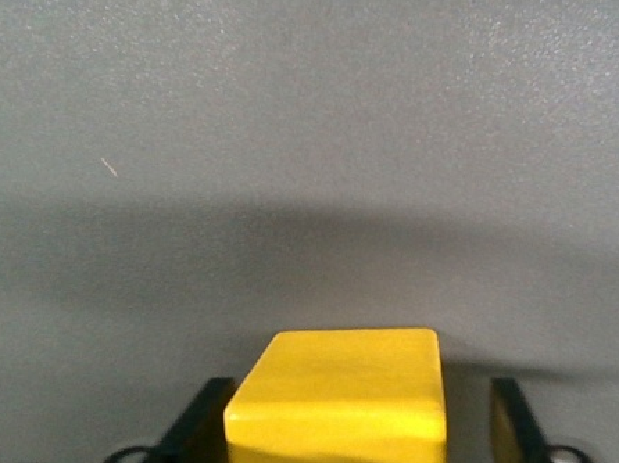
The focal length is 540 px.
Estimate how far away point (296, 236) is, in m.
0.159
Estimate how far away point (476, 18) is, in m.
0.152
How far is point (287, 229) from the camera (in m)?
0.159
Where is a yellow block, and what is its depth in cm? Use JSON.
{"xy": [335, 420], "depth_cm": 10.7}
